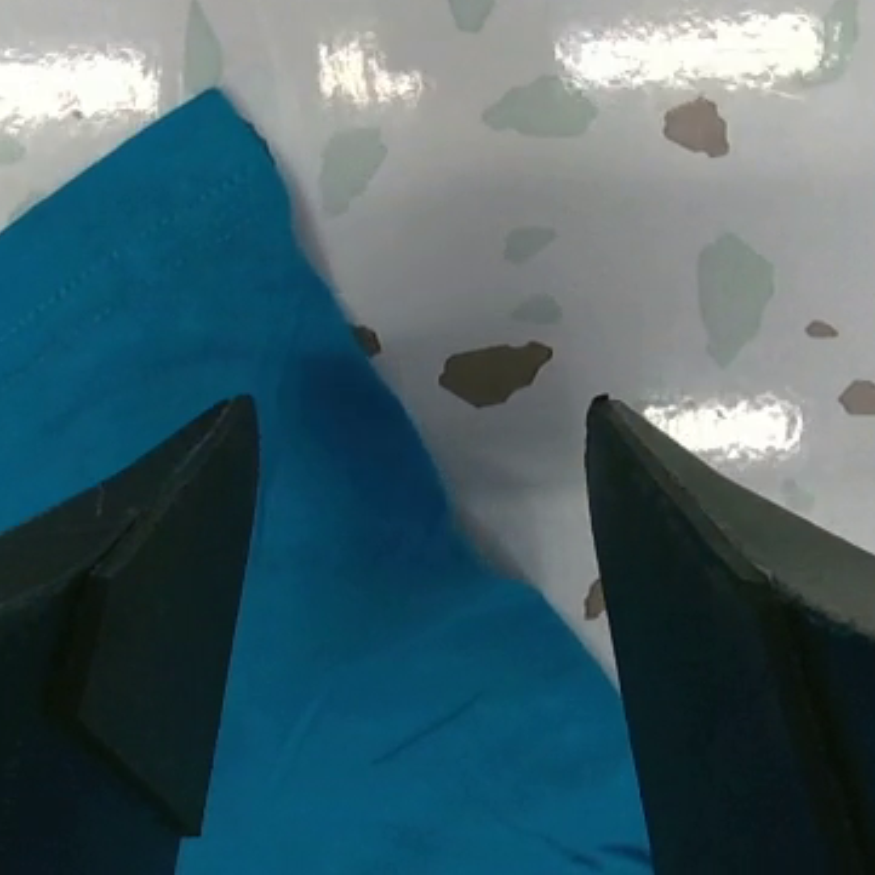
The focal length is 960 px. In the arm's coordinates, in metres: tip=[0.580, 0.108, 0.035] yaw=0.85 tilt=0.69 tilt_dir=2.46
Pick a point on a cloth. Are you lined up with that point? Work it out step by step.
Cloth: at (420, 723)
Spot straight below the gripper: (422, 394)
Gap right in the picture: about -0.001 m
Gap up in the picture: about -0.066 m
Picture right, in the arm's axes = (cos(yaw), sin(yaw)) = (cos(0.85), sin(0.85)) = (0.660, 0.751)
Picture up, in the arm's axes = (-sin(yaw), cos(yaw)) = (-0.751, 0.660)
Move = gap right * picture right + gap up * picture up = -0.001 * (0.660, 0.751) + (-0.066) * (-0.751, 0.660) = (0.049, -0.044) m
Target = tip + move = (0.580, 0.108) + (0.049, -0.044) = (0.629, 0.064) m
Length of the move = sqrt(0.049^2 + (-0.044)^2) = 0.066 m
Lined up (within 0.02 m)? 0.066 >= 0.02, so no
